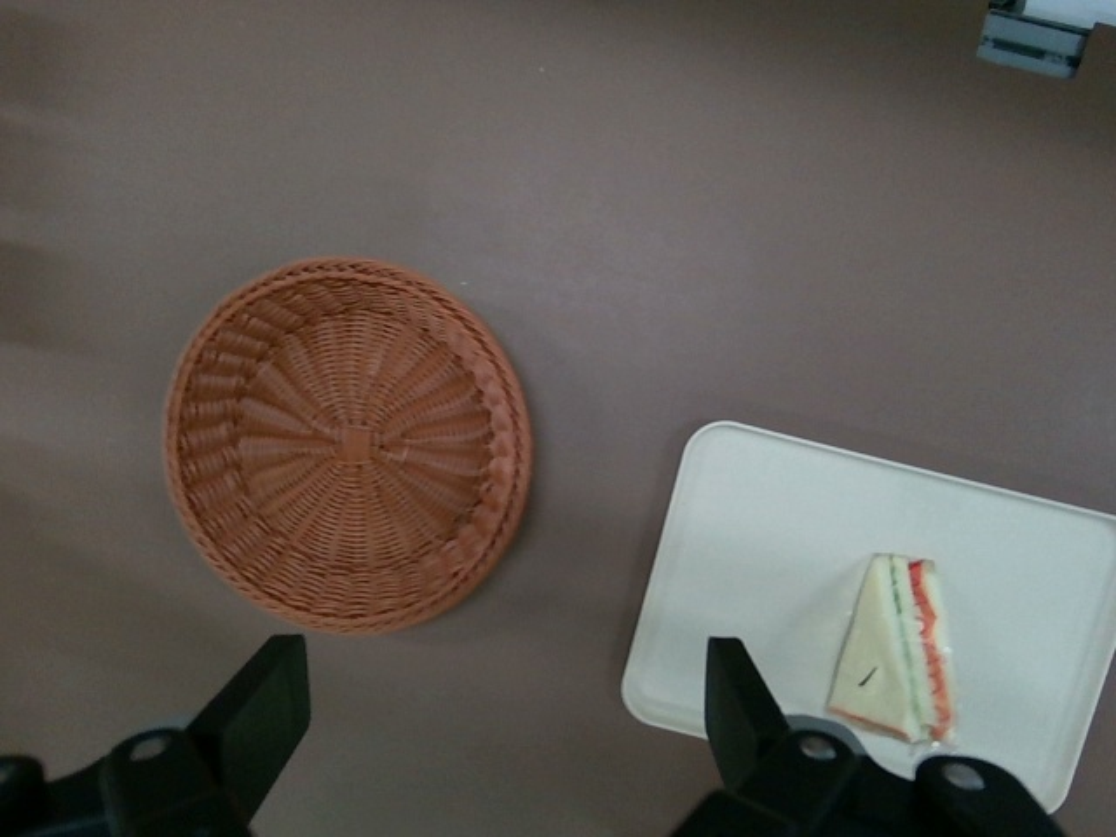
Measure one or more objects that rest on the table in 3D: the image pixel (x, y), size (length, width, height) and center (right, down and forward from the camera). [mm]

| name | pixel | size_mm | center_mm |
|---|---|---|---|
| brown wicker basket | [349, 445] | [283, 281, 58] | [-162, 24, 548] |

